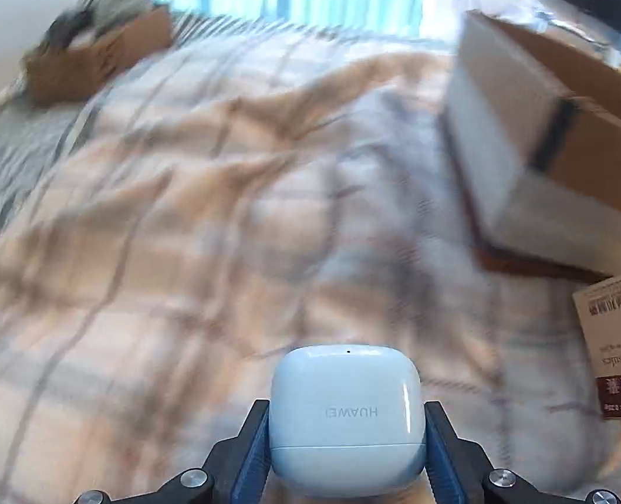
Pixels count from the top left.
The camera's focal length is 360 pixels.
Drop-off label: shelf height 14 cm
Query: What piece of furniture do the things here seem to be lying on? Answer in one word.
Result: Bed
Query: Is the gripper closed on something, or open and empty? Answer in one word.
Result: Closed
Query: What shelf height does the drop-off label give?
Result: The label gives a shelf height of 14 cm.
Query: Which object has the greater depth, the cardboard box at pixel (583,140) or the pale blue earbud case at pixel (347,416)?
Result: The cardboard box.
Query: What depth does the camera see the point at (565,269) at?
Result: 17.3 centimetres.
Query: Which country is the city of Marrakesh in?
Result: Marrakesh is in Morocco.
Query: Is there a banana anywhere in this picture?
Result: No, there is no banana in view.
